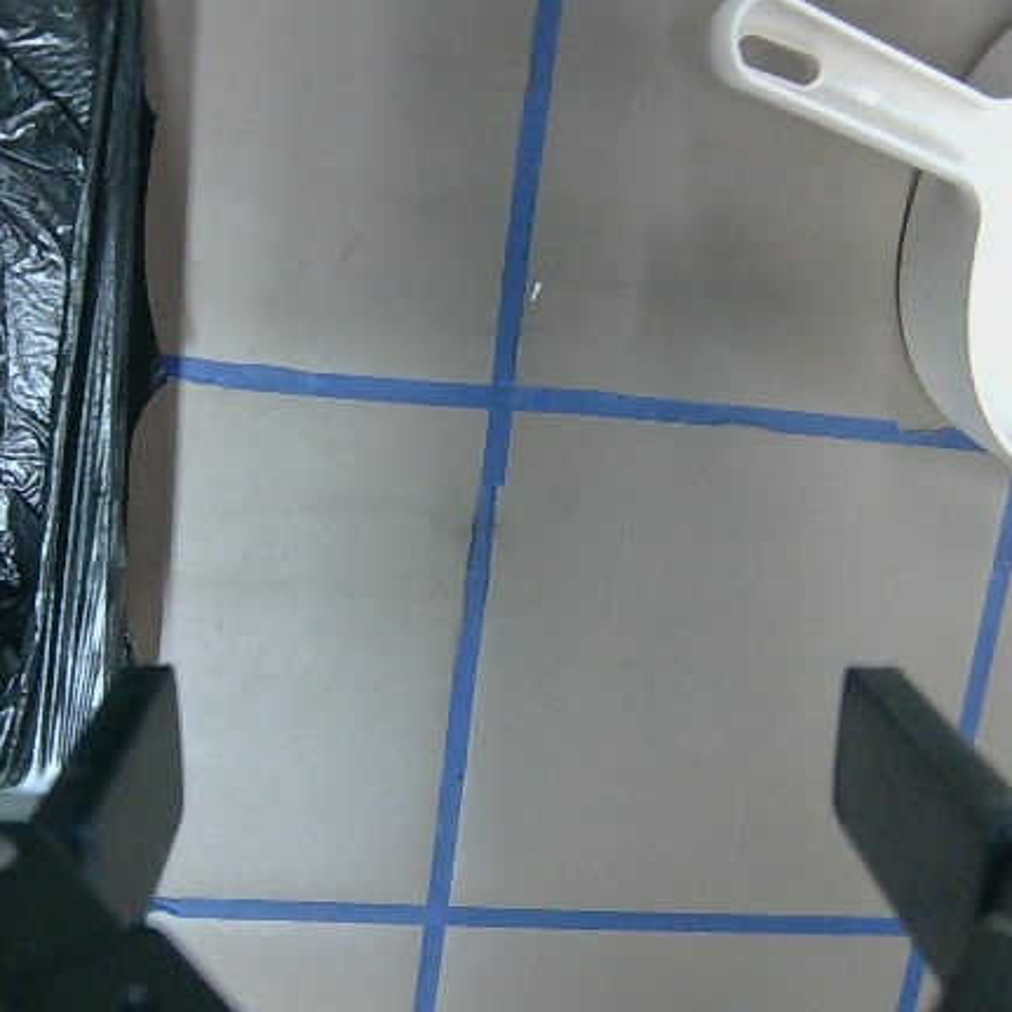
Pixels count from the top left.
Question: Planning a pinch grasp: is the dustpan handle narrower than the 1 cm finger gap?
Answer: no

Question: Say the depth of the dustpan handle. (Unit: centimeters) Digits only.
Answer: 37.1

